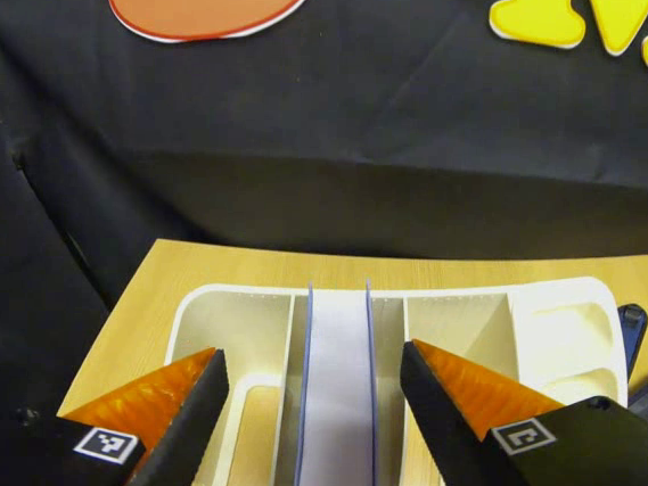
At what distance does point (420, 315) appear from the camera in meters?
0.261

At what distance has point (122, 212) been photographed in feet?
1.756

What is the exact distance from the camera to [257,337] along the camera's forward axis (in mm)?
306

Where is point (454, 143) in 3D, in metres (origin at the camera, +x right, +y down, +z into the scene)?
(0.148, -0.122, 0.371)

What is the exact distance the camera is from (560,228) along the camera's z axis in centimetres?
43.5

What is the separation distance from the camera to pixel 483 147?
1.207 ft

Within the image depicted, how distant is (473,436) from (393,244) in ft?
1.403

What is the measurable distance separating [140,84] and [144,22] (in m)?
0.090

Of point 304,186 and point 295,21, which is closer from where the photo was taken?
point 295,21

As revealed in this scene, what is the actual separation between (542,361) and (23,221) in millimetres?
724

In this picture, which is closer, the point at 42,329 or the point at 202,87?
the point at 202,87

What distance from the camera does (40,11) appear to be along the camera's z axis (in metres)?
0.258

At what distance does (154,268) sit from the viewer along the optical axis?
51.7cm

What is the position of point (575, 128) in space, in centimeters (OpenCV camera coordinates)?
(29.8, -14.0, 32.8)

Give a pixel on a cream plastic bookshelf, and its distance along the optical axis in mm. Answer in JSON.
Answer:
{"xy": [569, 329], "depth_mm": 232}

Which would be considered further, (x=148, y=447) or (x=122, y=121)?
(x=122, y=121)

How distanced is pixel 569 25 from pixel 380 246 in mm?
409

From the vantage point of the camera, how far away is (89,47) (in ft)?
1.021

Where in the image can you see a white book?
[336, 420]
